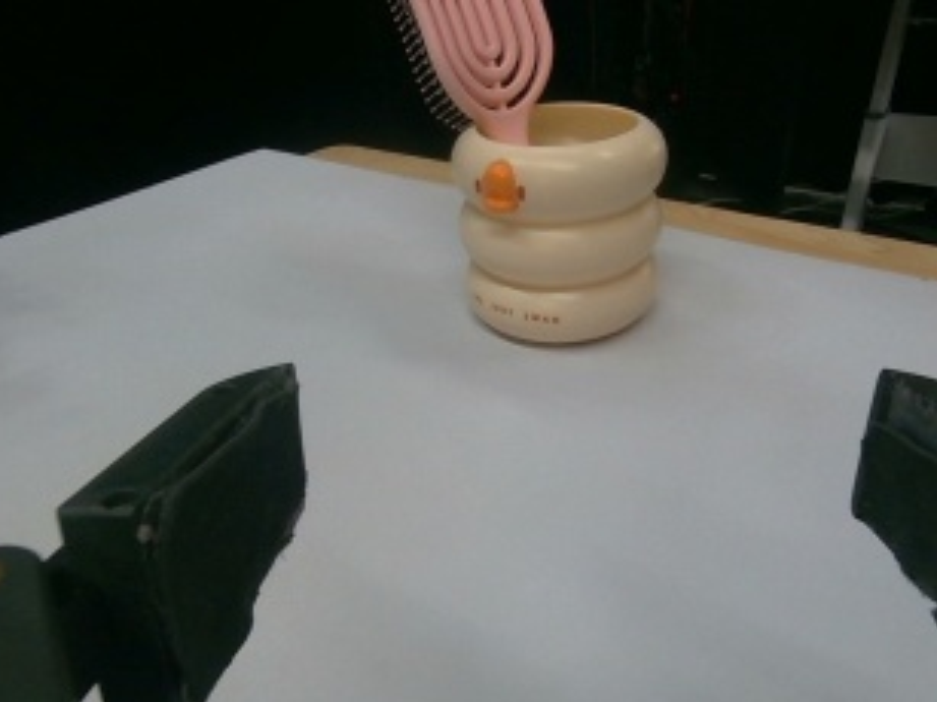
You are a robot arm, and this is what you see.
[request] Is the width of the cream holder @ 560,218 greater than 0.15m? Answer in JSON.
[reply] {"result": false}
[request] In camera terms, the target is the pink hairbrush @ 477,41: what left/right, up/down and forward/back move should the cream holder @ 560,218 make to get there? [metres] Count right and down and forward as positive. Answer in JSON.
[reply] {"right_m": -0.037, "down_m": -0.081, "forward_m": 0.006}
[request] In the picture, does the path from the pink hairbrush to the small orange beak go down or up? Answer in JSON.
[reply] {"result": "down"}
